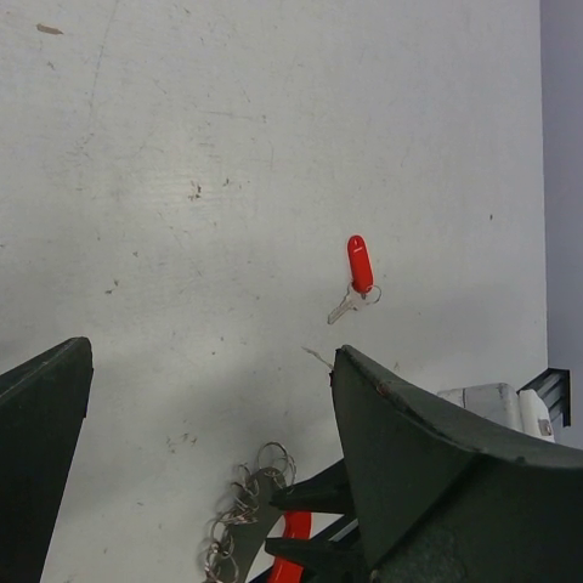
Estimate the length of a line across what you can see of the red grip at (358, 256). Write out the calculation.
Physical size ≈ 4.9 cm
Opposite edges: (356, 234), (364, 294)
Apparent size = sqrt((364 - 356)^2 + (294 - 234)^2) = 61 px
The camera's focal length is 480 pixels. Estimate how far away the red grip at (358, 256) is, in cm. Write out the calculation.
Distance = focal length * physical size / apparent size = 480 * 4.9 / 61 = 38.6 cm
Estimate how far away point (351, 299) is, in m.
0.392
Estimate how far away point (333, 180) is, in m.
0.374
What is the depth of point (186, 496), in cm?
29.2
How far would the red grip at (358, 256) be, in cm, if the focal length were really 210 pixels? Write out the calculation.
Distance = focal length * physical size / apparent size = 210 * 4.9 / 61 = 16.9 cm
